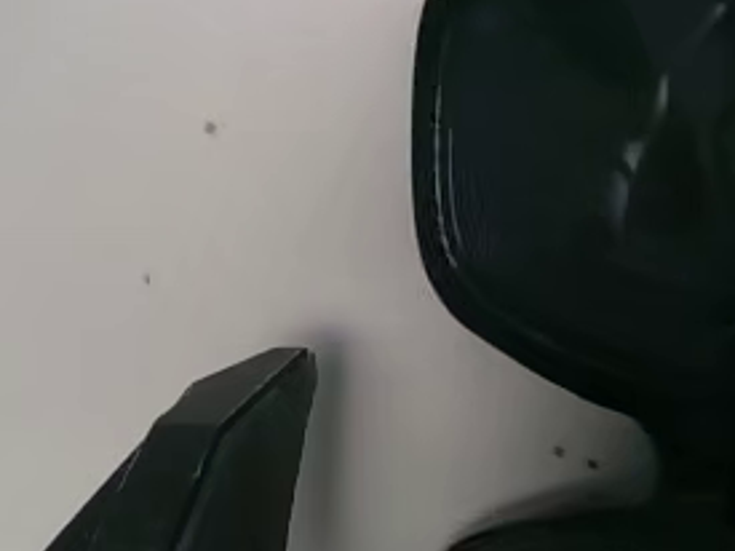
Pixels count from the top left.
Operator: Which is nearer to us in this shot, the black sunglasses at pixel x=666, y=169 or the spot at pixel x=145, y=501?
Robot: spot at pixel x=145, y=501
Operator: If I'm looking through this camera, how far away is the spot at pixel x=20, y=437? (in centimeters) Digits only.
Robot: 14.6
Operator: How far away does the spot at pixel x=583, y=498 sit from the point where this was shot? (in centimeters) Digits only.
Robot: 14.1
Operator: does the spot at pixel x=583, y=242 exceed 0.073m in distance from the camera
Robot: yes
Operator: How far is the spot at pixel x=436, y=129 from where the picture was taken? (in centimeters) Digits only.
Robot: 12.4
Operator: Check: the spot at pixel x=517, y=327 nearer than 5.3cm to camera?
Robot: no
